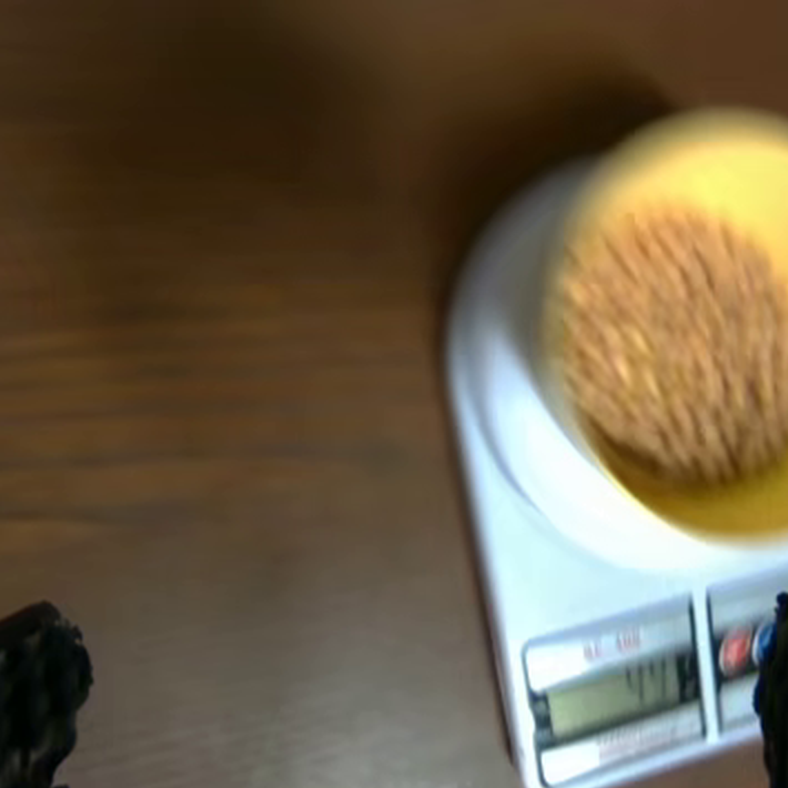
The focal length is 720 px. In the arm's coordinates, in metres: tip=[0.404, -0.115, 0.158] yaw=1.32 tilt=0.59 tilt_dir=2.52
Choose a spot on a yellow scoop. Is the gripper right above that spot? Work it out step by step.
Yellow scoop: at (735, 165)
Spot straight below the gripper: (311, 532)
Error right in the image ≈ 0.117 m
Error up in the image ≈ 0.116 m
Image right, in the arm's axes = (cos(yaw), sin(yaw)) = (cos(1.32), sin(1.32)) = (0.248, 0.969)
Image up, in the arm's axes = (-sin(yaw), cos(yaw)) = (-0.969, 0.248)
Move = error right * image right + error up * image up = 0.117 * (0.248, 0.969) + 0.116 * (-0.969, 0.248) = (-0.083, 0.142) m
Goal = tip + move = (0.404, -0.115) + (-0.083, 0.142) = (0.321, 0.027) m
Distance to move = sqrt((-0.083)^2 + 0.142^2) = 0.164 m
Lined up (within 0.02 m)? 0.164 >= 0.02, so no
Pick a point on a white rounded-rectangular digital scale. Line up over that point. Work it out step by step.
White rounded-rectangular digital scale: at (631, 602)
Spot straight below the gripper: (311, 532)
Error right in the image ≈ 0.114 m
Error up in the image ≈ -0.025 m
Image right, in the arm's axes = (cos(yaw), sin(yaw)) = (cos(1.32), sin(1.32)) = (0.248, 0.969)
Image up, in the arm's axes = (-sin(yaw), cos(yaw)) = (-0.969, 0.248)
Move = error right * image right + error up * image up = 0.114 * (0.248, 0.969) + (-0.025) * (-0.969, 0.248) = (0.052, 0.104) m
Goal = tip + move = (0.404, -0.115) + (0.052, 0.104) = (0.456, -0.011) m
Distance to move = sqrt(0.052^2 + 0.104^2) = 0.116 m
Lined up before moving (within 0.02 m)? 0.116 >= 0.02, so no
